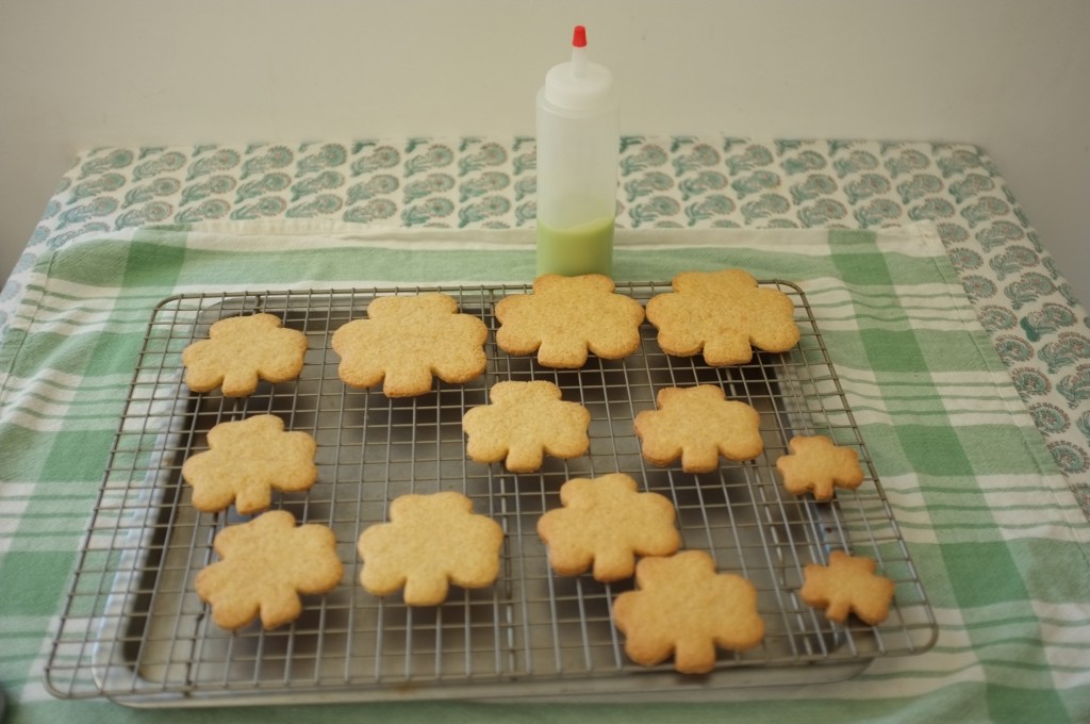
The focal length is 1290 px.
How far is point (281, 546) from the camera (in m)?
0.708
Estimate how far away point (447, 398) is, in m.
0.810
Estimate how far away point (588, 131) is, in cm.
81.4
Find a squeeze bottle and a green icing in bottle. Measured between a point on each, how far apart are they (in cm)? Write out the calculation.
Squeeze bottle: pixel (577, 165), depth ≈ 83.1 cm
Green icing in bottle: pixel (576, 249), depth ≈ 86.6 cm
Difference across the image ≈ 5.1 cm
Depth difference = 86.6 - 83.1 = 3.5 cm
Straight-line distance = √(difference across the image² + depth difference²) = √(5.1² + 3.5²) = 6.2 cm
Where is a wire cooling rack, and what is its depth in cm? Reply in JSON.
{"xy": [424, 451], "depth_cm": 78.0}
